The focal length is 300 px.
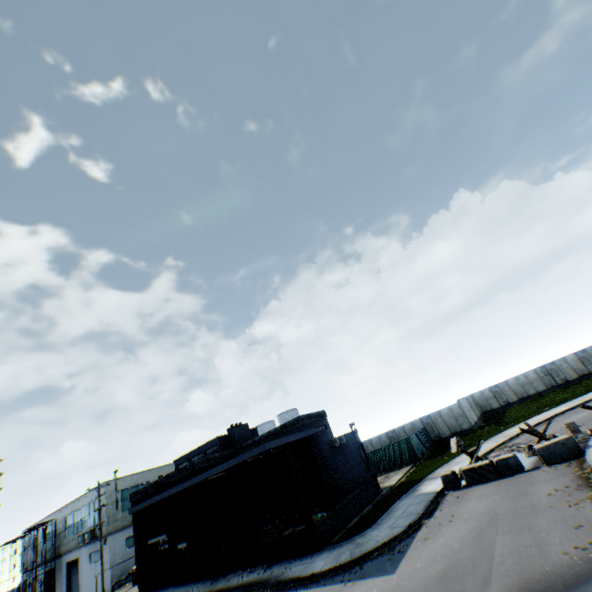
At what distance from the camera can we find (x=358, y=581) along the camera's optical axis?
11.4 meters

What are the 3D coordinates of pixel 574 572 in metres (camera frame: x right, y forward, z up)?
(6.91, 7.33, -6.84)

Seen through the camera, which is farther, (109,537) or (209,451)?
(109,537)

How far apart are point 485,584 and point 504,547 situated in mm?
2018

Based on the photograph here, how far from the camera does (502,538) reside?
33.2ft

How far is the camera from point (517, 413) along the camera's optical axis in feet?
107

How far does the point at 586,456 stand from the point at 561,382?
3321 centimetres

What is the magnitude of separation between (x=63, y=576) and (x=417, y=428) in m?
46.2

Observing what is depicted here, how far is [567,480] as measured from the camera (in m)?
12.4

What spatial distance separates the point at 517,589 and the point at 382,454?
87.2ft

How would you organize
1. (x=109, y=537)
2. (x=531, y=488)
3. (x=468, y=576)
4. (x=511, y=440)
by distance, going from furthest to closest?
(x=109, y=537) → (x=511, y=440) → (x=531, y=488) → (x=468, y=576)

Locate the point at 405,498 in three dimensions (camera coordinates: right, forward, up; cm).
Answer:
(705, 1903, -1299)

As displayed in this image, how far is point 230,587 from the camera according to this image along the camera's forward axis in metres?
16.1

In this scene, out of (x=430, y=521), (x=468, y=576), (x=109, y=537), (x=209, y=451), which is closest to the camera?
(x=468, y=576)

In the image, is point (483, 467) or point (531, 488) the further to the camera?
point (483, 467)

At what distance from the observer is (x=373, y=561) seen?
12.6 meters

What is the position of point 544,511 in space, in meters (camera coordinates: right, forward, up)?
(9.05, 10.79, -7.84)

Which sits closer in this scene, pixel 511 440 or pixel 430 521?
pixel 430 521

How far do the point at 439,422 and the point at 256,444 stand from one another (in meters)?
23.1

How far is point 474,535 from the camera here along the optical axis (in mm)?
11172

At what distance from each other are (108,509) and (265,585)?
1095 inches

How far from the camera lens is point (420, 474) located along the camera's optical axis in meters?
24.1

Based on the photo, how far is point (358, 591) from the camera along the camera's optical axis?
10.7 meters
